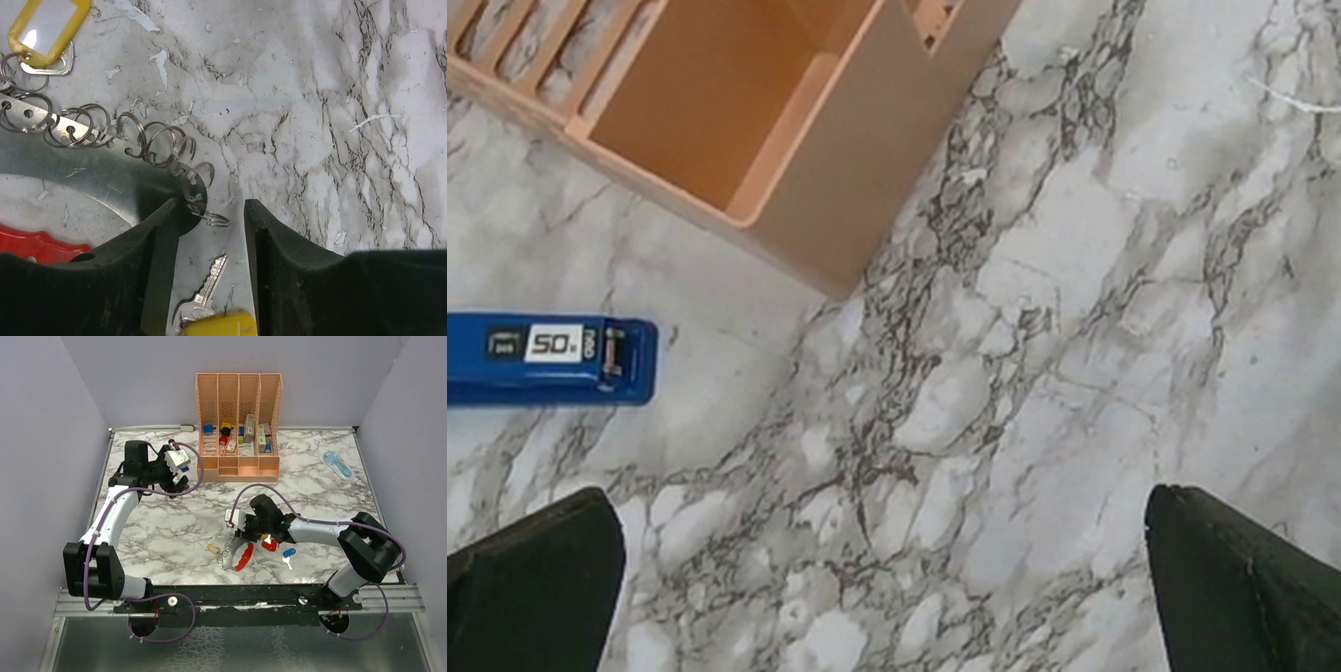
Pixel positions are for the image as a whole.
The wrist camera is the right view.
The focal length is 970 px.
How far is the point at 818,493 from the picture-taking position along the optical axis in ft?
1.114

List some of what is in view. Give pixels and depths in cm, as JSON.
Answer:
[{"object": "blue gadget", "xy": [457, 353], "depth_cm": 33.8}]

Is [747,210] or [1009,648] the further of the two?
[747,210]

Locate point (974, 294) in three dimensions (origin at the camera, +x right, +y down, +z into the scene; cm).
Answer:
(2.8, -1.4, 34.0)

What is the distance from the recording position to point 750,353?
0.357 metres

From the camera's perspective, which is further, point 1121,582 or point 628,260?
point 628,260

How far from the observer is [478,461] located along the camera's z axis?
1.243ft

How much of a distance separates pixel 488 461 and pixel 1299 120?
0.324 m

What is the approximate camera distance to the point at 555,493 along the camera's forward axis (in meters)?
0.367

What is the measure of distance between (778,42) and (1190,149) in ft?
0.488

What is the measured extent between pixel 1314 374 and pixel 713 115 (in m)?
0.218

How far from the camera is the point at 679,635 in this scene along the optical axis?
34.3 cm

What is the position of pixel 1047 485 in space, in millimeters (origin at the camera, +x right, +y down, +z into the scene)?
(52, 50, 319)

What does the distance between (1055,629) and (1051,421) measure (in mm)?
68

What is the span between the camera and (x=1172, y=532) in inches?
5.36

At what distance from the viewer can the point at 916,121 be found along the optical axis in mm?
330

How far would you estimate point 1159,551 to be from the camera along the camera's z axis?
143mm
